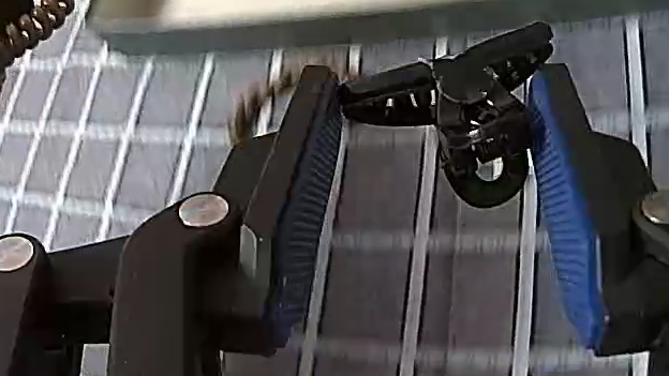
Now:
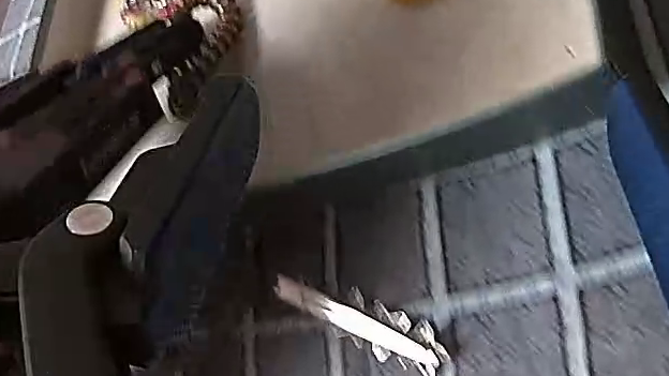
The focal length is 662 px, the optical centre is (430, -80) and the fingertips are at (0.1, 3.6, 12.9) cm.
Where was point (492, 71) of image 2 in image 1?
out of view
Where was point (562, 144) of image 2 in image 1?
[647, 23]
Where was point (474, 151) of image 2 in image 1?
[572, 13]
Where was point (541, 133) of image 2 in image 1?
[632, 10]
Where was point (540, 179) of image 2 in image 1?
[627, 43]
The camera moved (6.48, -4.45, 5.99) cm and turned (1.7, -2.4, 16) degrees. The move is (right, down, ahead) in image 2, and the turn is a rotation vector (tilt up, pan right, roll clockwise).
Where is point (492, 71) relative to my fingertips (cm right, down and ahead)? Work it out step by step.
Same point in image 1: out of view, so can't triangulate
Depth ≈ 20.6 cm
Right of the camera = (x − centre x) × depth / focal length = (492 − 430) × 20.6 / 662 = 1.9 cm
Down from the camera = (y − centre y) × depth / focal length = (71 − (-80)) × 20.6 / 662 = 4.7 cm
Offset = (right, down, depth) − fingertips = (1.9, 4.7, 20.6) − (0.1, 3.6, 12.9) = (1.8, 1.1, 7.7) cm
Between the fingers? no
